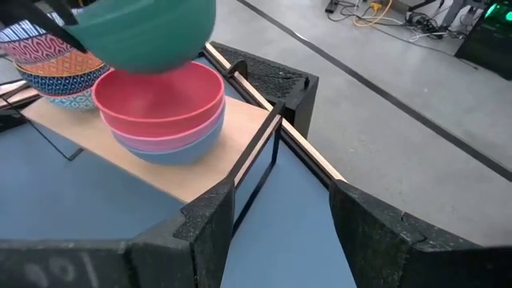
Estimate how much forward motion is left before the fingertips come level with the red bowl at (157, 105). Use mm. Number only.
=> 277
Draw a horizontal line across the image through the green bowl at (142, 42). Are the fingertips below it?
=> yes
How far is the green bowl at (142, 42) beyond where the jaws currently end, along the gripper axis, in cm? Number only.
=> 13.7
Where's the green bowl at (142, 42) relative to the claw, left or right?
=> left
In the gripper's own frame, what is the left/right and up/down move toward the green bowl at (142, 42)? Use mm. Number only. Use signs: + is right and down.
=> (-109, -62)
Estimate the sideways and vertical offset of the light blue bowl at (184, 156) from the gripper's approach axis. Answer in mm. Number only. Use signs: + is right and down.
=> (-105, 71)
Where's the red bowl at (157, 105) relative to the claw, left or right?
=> left
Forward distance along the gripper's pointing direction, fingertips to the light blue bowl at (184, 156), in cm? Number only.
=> 20.7
